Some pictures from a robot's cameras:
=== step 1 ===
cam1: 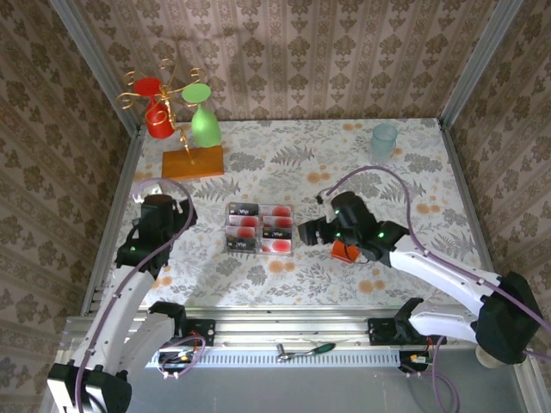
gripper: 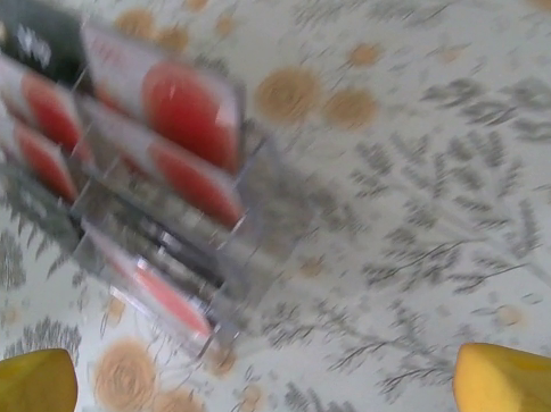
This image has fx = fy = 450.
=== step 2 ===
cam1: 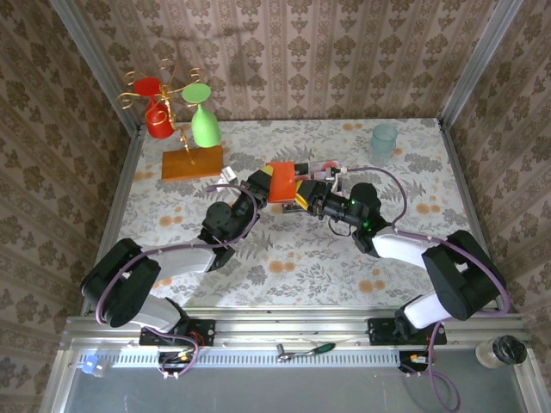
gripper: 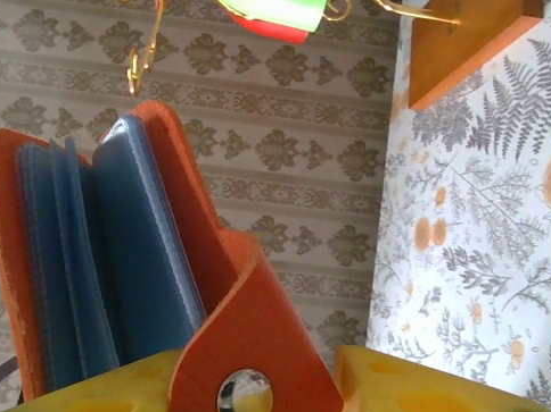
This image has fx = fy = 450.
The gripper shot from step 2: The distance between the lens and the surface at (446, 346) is 0.44 metres.
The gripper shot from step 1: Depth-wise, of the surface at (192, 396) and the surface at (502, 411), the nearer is the surface at (502, 411).
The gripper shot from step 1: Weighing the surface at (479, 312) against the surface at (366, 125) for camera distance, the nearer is the surface at (479, 312).
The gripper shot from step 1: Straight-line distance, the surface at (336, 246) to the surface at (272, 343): 0.06 metres.
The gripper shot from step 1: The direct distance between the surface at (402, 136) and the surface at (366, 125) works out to 0.02 metres.
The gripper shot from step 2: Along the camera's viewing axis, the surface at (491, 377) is 0.36 metres out.
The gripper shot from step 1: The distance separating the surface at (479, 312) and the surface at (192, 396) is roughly 0.15 metres.
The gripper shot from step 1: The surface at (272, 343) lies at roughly 0.24 metres from the camera.
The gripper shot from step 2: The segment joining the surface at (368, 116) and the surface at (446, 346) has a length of 0.42 metres.
